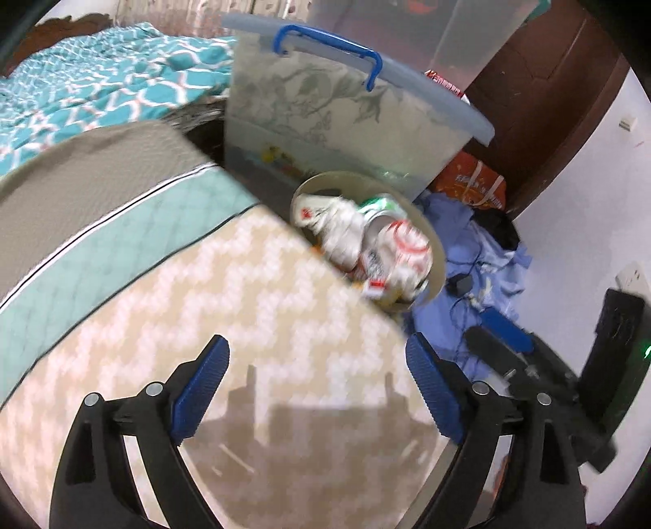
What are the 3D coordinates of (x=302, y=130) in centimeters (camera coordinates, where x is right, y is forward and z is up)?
(-2.7, 34.8, 22.8)

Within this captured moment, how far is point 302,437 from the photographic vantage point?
139mm

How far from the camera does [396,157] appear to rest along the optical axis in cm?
32.4

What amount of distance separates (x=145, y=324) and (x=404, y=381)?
0.20 m

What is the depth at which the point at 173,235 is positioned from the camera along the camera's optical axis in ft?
0.61

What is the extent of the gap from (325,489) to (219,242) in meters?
0.21

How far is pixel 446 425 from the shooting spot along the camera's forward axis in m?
0.07

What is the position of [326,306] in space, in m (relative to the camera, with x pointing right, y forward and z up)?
(0.005, 0.195, -0.025)

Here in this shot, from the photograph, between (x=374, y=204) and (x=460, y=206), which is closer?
(x=374, y=204)

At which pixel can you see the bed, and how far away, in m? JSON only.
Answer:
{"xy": [243, 293], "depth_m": 0.182}

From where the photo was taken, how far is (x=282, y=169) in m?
0.42

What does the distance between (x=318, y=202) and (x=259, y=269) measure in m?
0.15

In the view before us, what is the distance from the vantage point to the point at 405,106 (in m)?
0.26

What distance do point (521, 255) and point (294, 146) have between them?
2.595 feet

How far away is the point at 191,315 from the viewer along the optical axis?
15.9 cm

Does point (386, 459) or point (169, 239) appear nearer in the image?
point (386, 459)

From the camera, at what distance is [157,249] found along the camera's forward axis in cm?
17.6

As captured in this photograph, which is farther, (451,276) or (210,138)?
(451,276)
